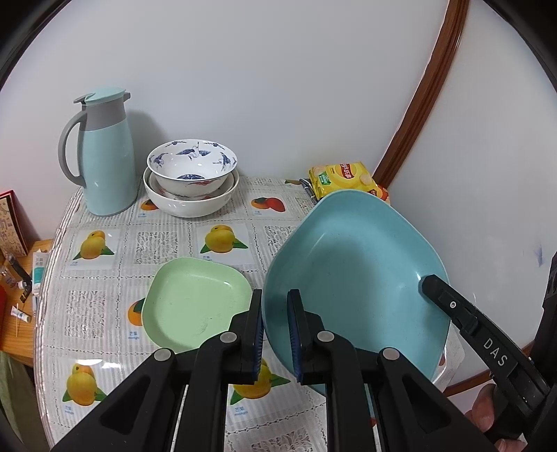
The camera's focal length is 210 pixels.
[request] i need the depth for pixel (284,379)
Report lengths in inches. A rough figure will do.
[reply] 10 in.
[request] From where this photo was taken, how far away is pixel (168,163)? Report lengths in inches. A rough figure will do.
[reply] 16 in.
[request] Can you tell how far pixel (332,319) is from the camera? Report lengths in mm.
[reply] 134 mm.
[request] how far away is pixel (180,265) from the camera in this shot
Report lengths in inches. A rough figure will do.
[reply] 12 in.
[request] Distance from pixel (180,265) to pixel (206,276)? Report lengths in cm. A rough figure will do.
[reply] 4 cm.
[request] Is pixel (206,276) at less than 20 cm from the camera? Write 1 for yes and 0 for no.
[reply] 0
